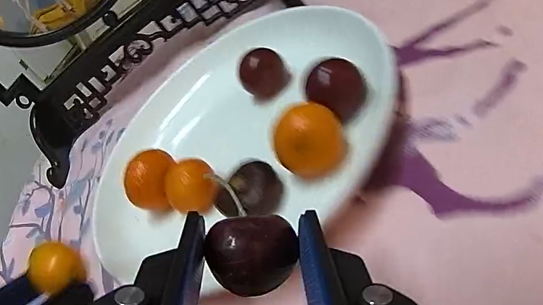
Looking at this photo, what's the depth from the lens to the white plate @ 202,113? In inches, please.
It's about 14 in away.
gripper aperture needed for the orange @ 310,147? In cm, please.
Close to 4 cm.
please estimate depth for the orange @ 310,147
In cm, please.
Close to 20 cm.
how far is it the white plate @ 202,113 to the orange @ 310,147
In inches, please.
Straight line: 7 in.
